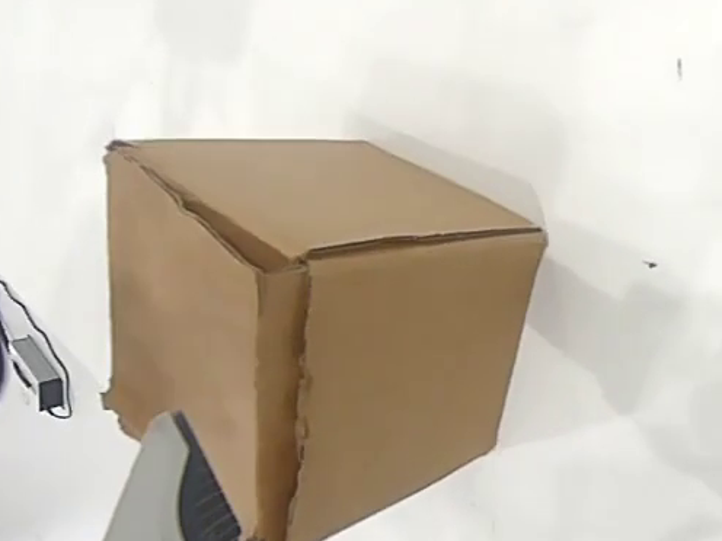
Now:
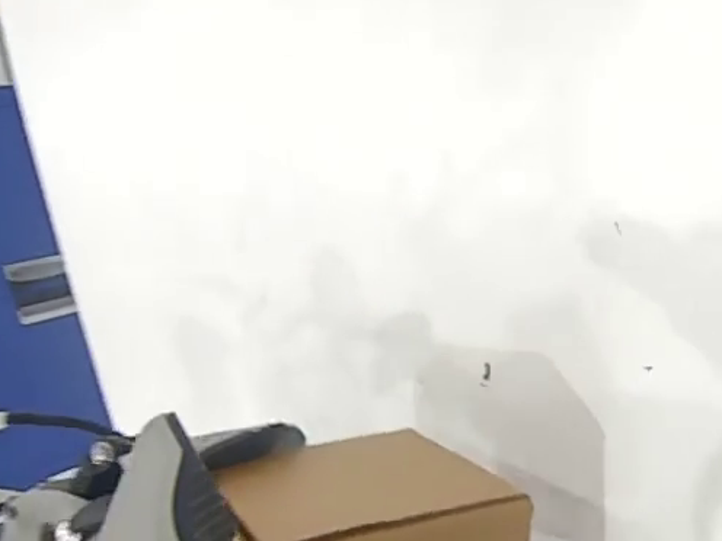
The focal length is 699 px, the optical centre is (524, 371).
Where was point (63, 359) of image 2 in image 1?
out of view
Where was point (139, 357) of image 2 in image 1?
out of view
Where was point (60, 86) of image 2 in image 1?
out of view
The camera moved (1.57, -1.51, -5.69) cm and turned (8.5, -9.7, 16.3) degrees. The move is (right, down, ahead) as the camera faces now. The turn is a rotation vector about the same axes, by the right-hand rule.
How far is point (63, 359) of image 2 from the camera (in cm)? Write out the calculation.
Match in image 1: out of view, so can't triangulate
Depth ≈ 110.9 cm
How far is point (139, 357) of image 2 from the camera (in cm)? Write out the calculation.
Match in image 1: out of view, so can't triangulate
Depth ≈ 51.6 cm
